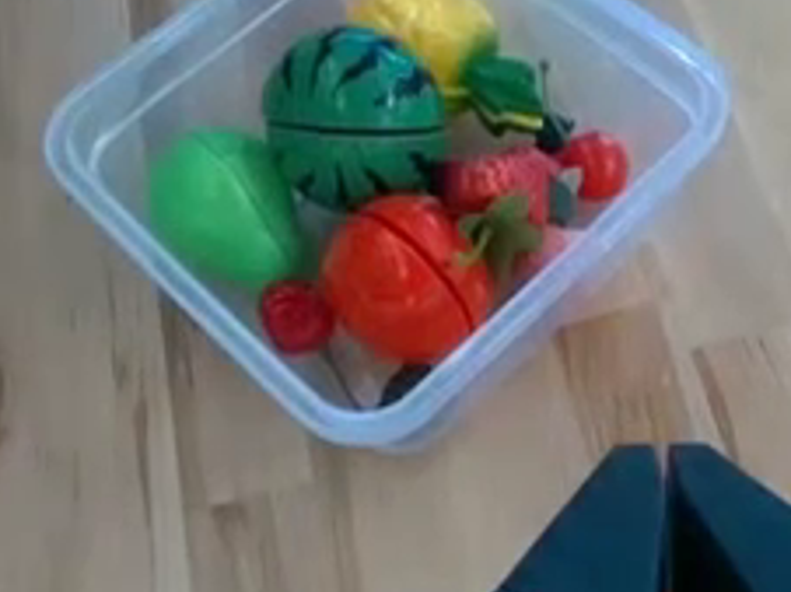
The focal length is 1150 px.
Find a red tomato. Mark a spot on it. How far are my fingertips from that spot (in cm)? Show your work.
Where the fingertips would meet: at (670, 495), depth ≈ 10.9 cm
Red tomato: at (407, 288), depth ≈ 35.0 cm
Forward = object depth - fingertip depth = 35.0 - 10.9 = 24.1 cm
Right of the fingertips ≈ -5.7 cm
Down from the fingertips ≈ -2.2 cm
Total distance = √(forward² + right² + down²) = √(24.1² + (-5.7)² + (-2.2)²) = 24.9 cm
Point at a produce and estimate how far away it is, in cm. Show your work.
Position in the image: (351, 99)
Edge pixels: (271, 138), (436, 90)
Apparent size = √((436 - 271)² + (138 - 90)²) = 172 px
True size ≈ 5.6 cm
Depth = focal length · true size / apparent size = 1150 · 5.6 / 172 = 37.4 cm
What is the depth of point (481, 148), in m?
0.399
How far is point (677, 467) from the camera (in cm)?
10.1
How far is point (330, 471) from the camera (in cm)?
37.6
